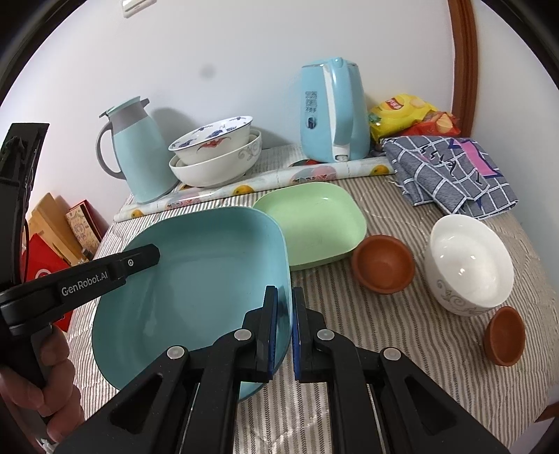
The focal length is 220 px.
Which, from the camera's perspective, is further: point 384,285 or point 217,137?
point 217,137

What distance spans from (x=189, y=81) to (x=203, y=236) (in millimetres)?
437

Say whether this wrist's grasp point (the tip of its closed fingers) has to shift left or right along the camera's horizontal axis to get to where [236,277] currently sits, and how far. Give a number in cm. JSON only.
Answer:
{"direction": "left", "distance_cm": 3.6}

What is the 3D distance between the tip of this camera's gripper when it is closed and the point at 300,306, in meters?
0.034

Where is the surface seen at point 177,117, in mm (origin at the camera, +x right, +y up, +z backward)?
(-261, 297, -422)

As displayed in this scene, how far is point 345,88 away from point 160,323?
35.6cm

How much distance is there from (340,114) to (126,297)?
0.339 metres

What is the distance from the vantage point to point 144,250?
0.145 metres

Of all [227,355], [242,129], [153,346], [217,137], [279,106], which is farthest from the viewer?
[279,106]

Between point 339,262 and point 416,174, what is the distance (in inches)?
7.38

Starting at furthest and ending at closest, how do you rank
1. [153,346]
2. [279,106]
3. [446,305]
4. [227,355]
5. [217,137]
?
[279,106]
[217,137]
[446,305]
[153,346]
[227,355]

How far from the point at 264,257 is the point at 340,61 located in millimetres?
301

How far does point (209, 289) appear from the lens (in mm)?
153

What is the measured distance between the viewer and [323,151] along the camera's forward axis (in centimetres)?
37.6

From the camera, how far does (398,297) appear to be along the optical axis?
0.209 m

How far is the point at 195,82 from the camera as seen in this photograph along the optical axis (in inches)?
14.55

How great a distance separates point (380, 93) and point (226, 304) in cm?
56.4

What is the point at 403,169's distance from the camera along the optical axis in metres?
0.302

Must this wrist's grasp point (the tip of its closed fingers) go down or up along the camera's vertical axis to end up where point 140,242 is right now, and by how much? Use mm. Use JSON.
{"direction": "up", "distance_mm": 32}

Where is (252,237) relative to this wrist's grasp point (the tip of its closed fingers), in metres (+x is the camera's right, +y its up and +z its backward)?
(-0.025, 0.037, -0.033)

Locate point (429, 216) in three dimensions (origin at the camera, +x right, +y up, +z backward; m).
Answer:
(0.226, 0.033, -0.278)

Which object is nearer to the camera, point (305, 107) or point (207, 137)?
point (305, 107)

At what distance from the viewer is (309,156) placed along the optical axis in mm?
413

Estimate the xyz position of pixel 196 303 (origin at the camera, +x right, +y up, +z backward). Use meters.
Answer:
(-0.066, -0.050, -0.148)

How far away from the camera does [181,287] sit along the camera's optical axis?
0.511 ft

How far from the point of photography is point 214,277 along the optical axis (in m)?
0.158

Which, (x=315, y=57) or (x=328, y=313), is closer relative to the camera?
(x=328, y=313)
